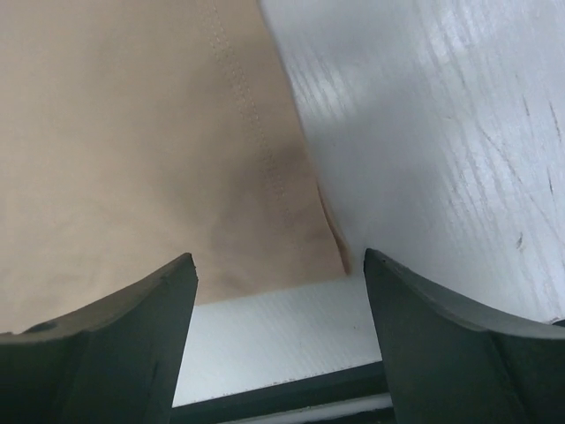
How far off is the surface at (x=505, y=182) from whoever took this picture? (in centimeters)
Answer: Approx. 12.8 centimeters
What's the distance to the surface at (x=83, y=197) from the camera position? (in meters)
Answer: Approx. 0.176 meters
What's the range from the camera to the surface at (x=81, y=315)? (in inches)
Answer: Approx. 3.2 inches
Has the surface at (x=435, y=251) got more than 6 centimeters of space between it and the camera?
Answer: Yes
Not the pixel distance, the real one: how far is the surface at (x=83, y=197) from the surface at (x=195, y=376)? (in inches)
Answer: Approx. 4.9 inches
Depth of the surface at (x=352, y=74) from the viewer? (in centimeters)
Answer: Approx. 12.6 centimeters
